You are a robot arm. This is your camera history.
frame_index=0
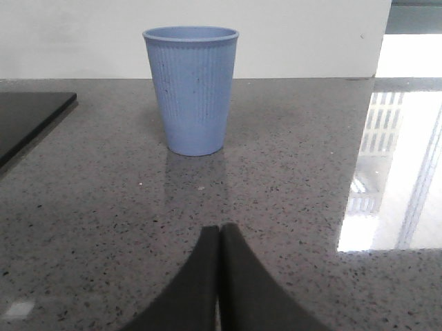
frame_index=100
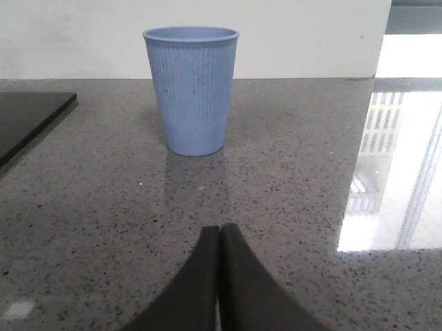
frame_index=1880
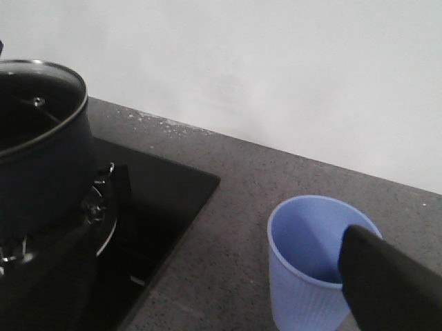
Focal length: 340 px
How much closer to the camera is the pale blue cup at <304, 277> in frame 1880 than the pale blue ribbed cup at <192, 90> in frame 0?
0.061 meters.

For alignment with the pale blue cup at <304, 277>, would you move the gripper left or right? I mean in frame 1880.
Right.

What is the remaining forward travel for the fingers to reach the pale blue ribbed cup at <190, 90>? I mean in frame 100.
0.184 meters.

